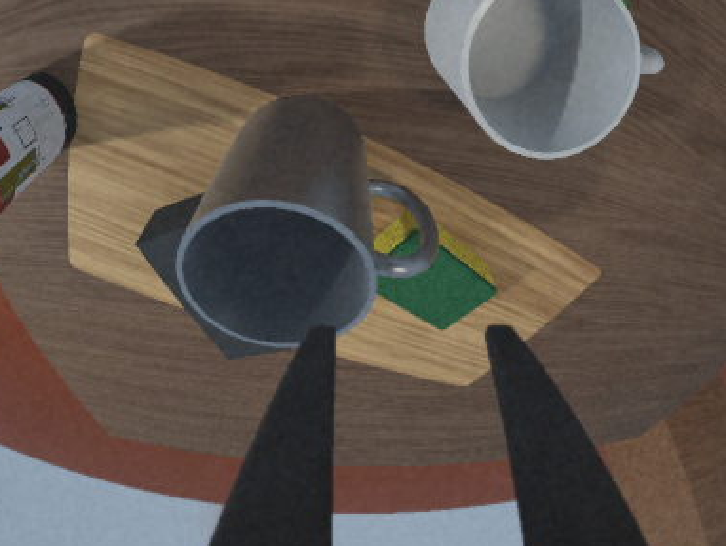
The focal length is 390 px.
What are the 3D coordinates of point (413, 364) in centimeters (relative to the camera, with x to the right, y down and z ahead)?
(5.4, 9.8, 40.7)

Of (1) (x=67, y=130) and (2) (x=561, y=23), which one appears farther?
(1) (x=67, y=130)

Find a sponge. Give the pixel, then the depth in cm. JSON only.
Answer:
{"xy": [441, 282], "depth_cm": 27.4}

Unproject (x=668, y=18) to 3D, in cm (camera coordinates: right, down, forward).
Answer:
(20.1, -16.8, 16.0)

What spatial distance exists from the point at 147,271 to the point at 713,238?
563mm

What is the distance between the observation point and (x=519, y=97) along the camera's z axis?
0.201m

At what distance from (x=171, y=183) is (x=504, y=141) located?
215 millimetres

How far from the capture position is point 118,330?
357 mm

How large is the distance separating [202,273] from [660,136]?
1.061 feet

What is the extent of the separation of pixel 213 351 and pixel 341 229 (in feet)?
0.993

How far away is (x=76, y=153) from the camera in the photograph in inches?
8.59

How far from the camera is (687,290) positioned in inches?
13.81

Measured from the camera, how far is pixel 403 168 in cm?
24.6

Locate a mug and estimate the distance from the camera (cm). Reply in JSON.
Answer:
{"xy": [287, 252], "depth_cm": 23.0}

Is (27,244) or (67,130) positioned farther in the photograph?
(27,244)

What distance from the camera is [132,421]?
52.4 cm

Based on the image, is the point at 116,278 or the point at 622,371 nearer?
the point at 116,278

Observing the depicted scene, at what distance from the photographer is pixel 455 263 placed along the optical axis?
0.262 m

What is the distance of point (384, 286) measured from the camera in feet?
0.901
